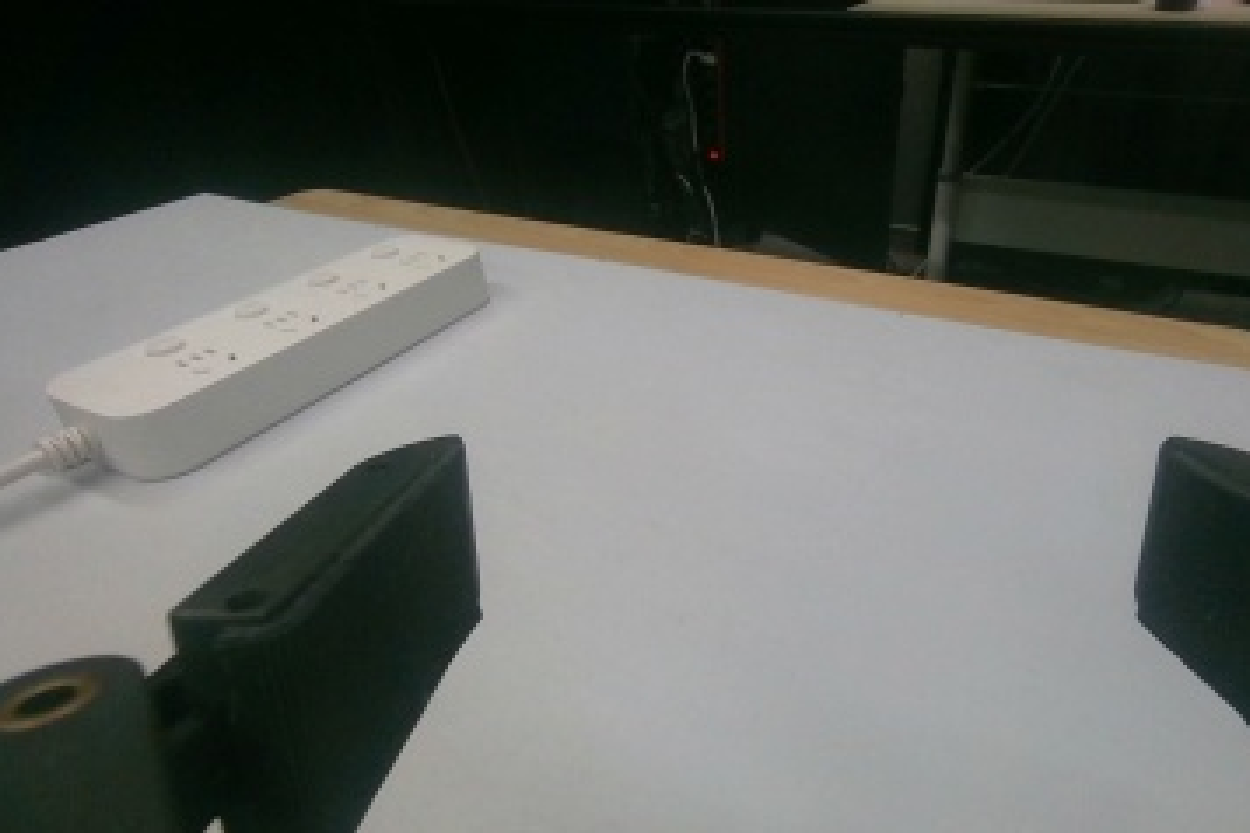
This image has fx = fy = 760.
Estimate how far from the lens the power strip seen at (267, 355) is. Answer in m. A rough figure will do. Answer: 0.33 meters
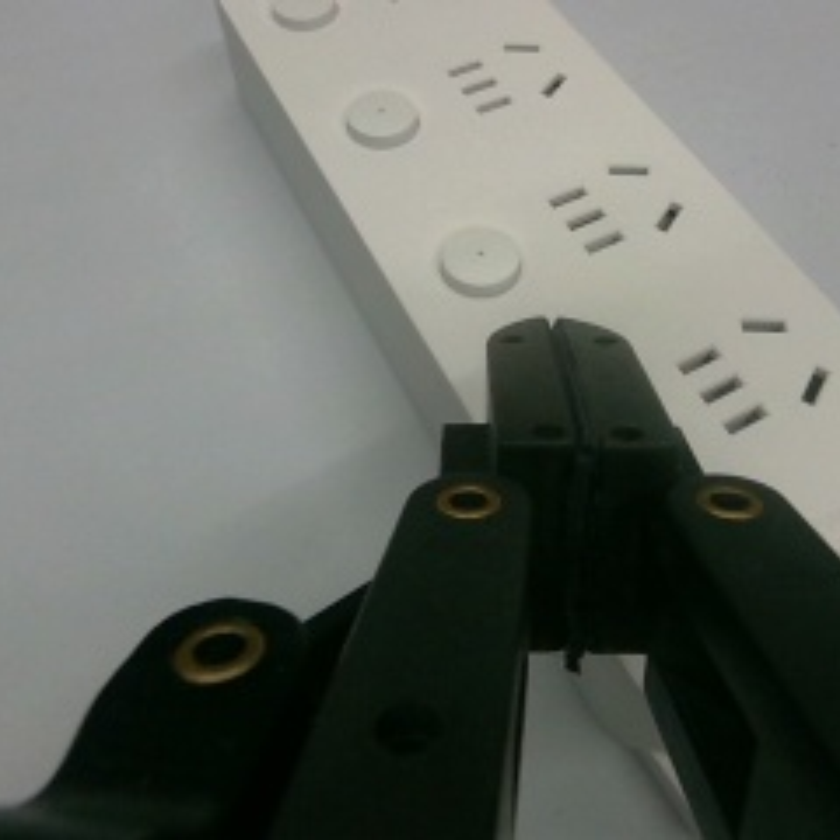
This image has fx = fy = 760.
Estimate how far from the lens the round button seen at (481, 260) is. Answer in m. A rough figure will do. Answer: 0.14 meters
